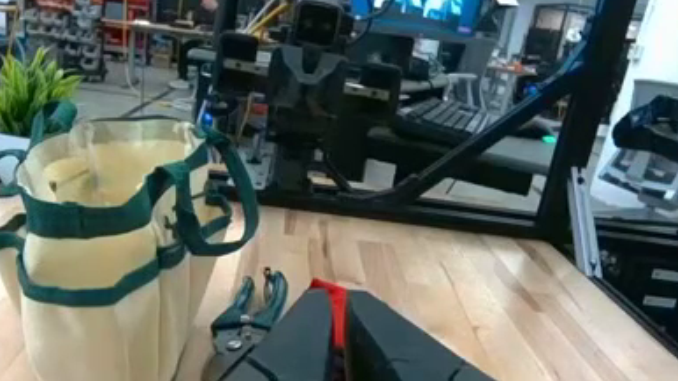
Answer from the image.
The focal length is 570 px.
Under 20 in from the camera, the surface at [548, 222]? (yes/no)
no

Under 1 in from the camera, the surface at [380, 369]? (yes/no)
no

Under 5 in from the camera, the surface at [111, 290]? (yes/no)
no

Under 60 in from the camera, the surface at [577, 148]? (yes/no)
yes

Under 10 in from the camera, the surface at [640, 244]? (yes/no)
no

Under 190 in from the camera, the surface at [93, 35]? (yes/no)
yes

